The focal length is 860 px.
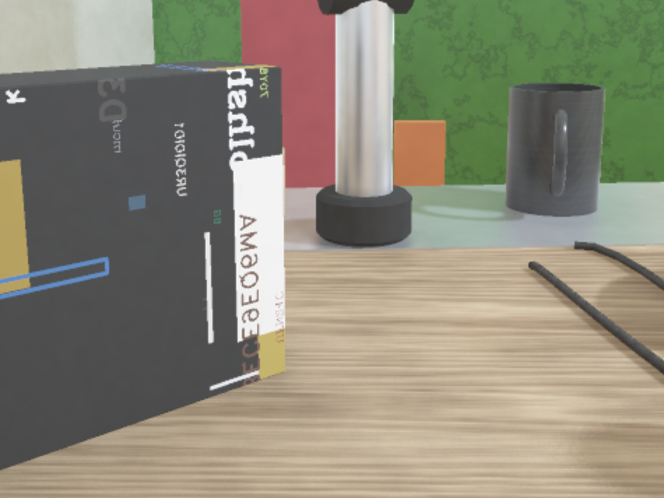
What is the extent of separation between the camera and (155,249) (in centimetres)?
36.6

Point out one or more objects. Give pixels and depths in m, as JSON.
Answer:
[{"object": "mug", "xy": [538, 141], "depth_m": 0.711}]

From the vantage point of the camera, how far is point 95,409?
364 mm

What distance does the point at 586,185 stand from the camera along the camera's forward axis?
0.720 m

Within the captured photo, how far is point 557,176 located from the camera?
0.680m

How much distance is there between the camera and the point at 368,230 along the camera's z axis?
0.628m

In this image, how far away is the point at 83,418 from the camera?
1.184 ft

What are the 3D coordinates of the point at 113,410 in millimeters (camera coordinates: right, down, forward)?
(-93, 69, 370)

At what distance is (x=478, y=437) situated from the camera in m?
0.372

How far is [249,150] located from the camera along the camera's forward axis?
0.387m
